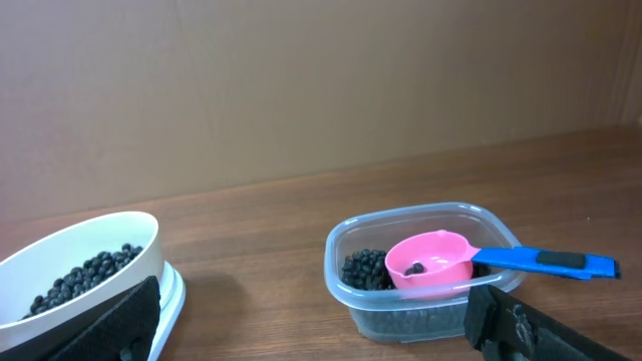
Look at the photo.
The scoop: how far in front of the fingers, along the direction the hand points? Answer in a sentence. Along the gripper's pointing direction, the scoop lies ahead of the fingertips by 18.5 centimetres.
side-to-side offset of the scoop from fingertips
Answer in a sentence. Seen from the wrist camera, the scoop is offset from the fingertips by 11.6 centimetres to the right.
State the distance between the gripper fingertips and the bowl at (47, 259). Answer in a sentence. The separation between the fingertips and the bowl at (47, 259) measures 40.4 centimetres.
How much lateral travel brings the tool tip in line with the handle at (580, 266)? Answer in a sentence. Lining my fingers up with the handle at (580, 266) takes a sideways move of 16.8 centimetres to the right.
From the tips of the fingers, how far forward along the approach axis is the handle at (580, 266)? Answer in a sentence. The remaining forward travel before the fingers are even with the handle at (580, 266) is 9.4 centimetres.
